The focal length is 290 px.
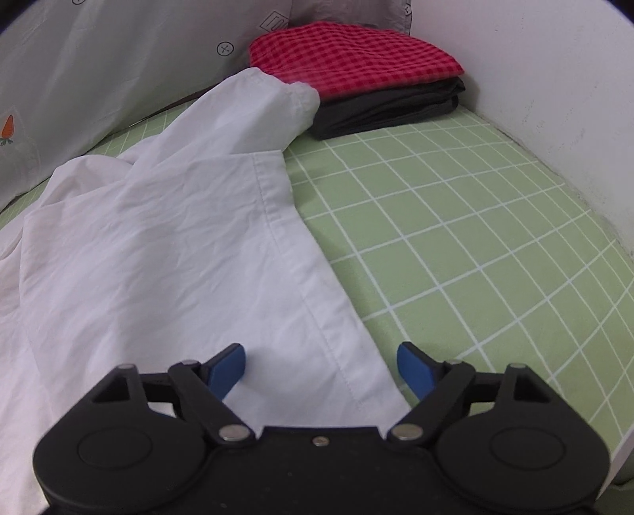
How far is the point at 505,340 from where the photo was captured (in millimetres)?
156

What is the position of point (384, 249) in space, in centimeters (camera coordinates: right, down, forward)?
(4.3, -1.7, 20.1)

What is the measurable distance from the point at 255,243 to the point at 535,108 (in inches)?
14.00

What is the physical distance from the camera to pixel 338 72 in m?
0.306

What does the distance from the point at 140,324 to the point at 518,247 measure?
279mm

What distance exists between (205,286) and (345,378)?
0.104 m

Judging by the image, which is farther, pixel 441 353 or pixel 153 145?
pixel 153 145

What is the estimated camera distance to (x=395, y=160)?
266 millimetres

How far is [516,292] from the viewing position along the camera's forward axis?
0.571 feet

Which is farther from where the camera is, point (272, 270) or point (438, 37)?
point (438, 37)

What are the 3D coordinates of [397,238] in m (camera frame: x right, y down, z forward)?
(0.054, -0.026, 0.206)

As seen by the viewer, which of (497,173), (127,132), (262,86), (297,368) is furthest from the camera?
(127,132)

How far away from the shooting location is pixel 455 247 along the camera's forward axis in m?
0.200

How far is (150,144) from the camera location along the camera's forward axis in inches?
10.88

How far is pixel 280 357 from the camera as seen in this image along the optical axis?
15.0cm

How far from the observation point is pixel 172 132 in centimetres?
27.6

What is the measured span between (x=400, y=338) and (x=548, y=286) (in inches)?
5.07

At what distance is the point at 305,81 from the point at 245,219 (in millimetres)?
224

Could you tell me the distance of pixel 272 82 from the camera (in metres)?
0.292

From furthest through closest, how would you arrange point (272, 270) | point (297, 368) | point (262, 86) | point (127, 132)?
point (127, 132), point (262, 86), point (272, 270), point (297, 368)

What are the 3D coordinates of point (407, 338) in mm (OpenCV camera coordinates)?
(49, 37, 163)

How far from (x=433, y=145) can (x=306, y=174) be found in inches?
5.79

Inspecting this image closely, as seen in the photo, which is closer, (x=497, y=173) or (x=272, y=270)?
(x=272, y=270)
